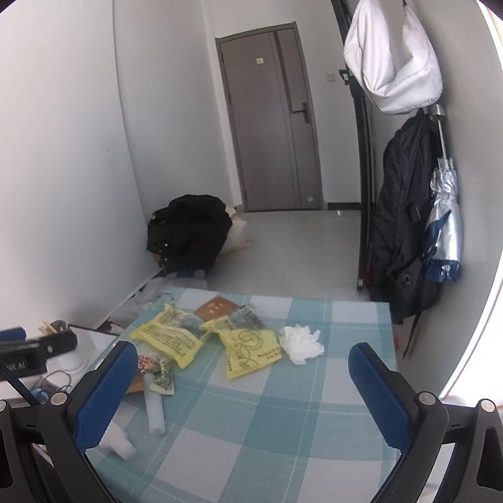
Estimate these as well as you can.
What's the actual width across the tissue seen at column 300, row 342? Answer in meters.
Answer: Roughly 0.053 meters
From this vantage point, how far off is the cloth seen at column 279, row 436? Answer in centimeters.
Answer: Roughly 22.3 centimeters
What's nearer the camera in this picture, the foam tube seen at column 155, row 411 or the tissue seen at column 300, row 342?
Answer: The foam tube
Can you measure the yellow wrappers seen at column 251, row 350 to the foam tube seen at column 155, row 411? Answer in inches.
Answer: Roughly 5.8 inches
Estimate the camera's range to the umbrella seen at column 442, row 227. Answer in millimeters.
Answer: Roughly 330 millimeters
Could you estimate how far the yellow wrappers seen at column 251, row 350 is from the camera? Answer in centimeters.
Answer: Roughly 31.8 centimeters
